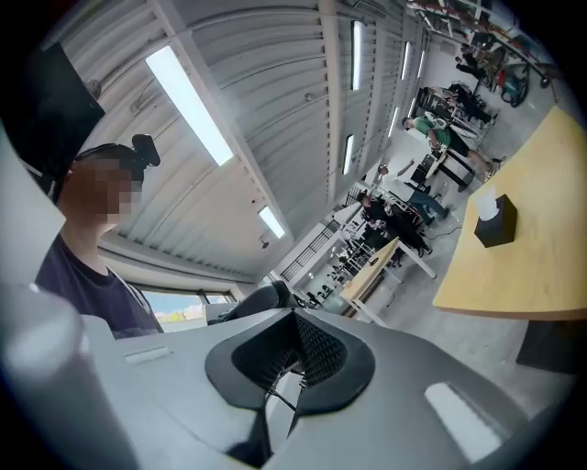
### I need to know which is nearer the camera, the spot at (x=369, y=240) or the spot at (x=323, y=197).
The spot at (x=369, y=240).

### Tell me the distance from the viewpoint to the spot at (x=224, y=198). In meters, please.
1.91 m.

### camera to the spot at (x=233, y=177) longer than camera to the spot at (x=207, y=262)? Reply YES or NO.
NO.

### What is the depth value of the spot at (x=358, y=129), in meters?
2.98 m.

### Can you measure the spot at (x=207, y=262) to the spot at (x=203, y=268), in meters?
0.19 m.

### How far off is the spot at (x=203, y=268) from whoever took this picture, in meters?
2.27 m.

